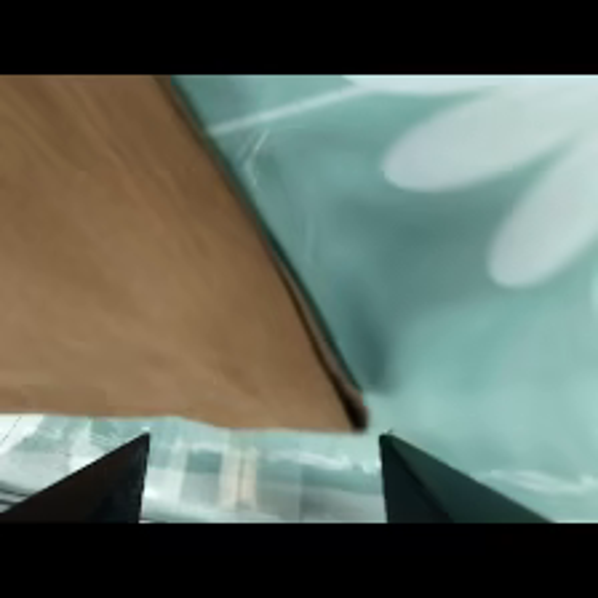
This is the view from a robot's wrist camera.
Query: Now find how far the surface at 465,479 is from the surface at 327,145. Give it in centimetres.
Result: 9.0 cm
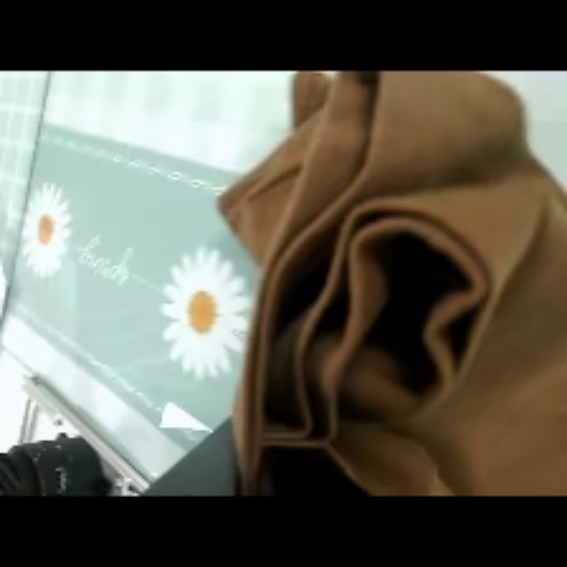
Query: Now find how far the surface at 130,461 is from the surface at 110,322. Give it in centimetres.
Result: 16.0 cm
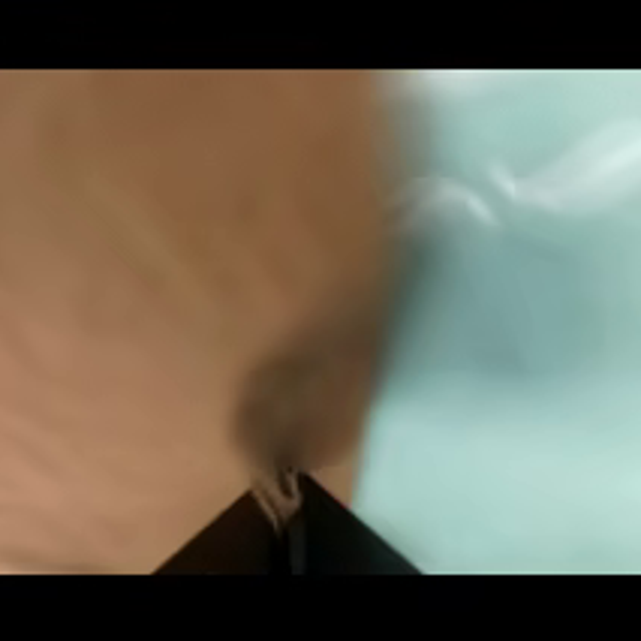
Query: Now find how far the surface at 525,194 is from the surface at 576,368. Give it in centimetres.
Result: 4.1 cm
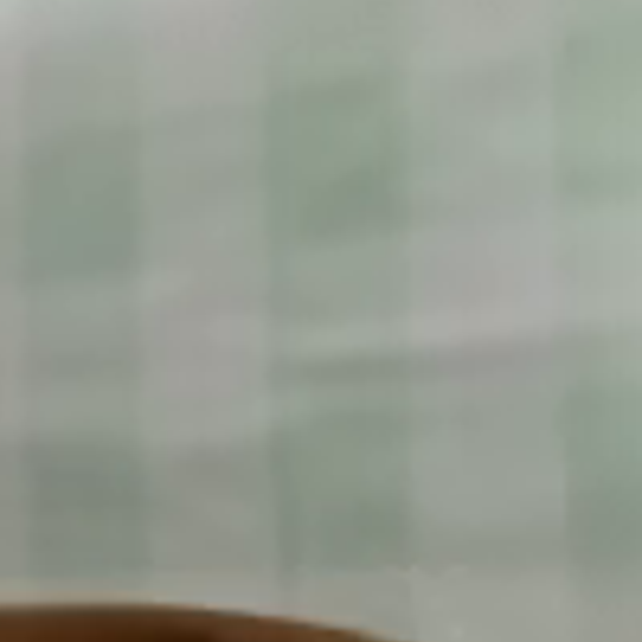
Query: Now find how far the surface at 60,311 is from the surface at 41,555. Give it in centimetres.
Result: 6.9 cm
